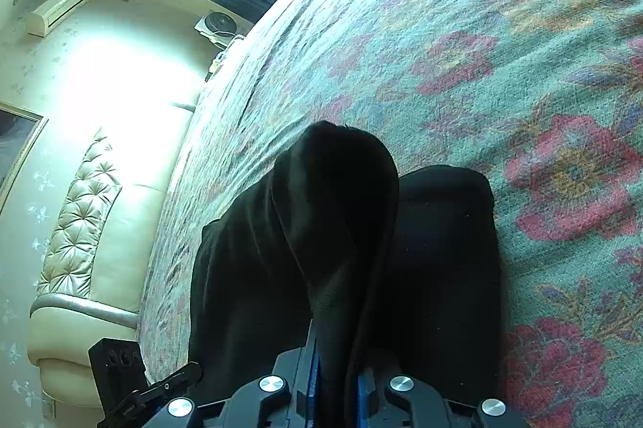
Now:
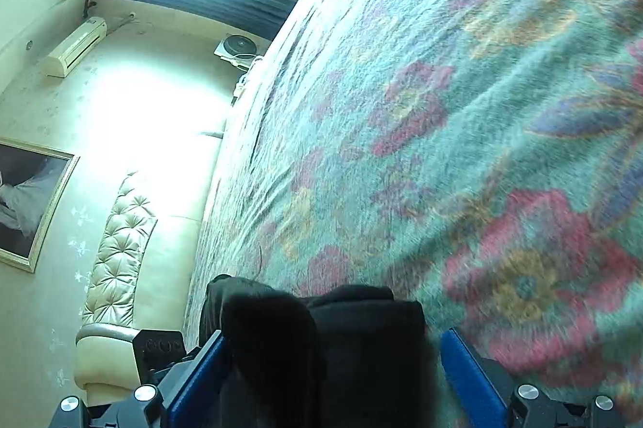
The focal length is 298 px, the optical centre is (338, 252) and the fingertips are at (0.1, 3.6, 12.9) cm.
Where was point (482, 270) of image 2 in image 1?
[540, 164]
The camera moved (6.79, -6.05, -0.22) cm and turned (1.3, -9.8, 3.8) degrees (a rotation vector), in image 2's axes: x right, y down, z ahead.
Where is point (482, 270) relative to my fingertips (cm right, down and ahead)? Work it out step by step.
Same point in image 1: (540, 164)
Lens distortion: too large to triangulate
Depth ≈ 11.3 cm
Right of the camera ≈ 6.0 cm
Down from the camera ≈ 0.7 cm
Offset = (right, down, depth) - fingertips = (6.0, 0.7, 11.3) - (0.1, 3.6, 12.9) = (5.9, -2.9, -1.6) cm
Between the fingers? no
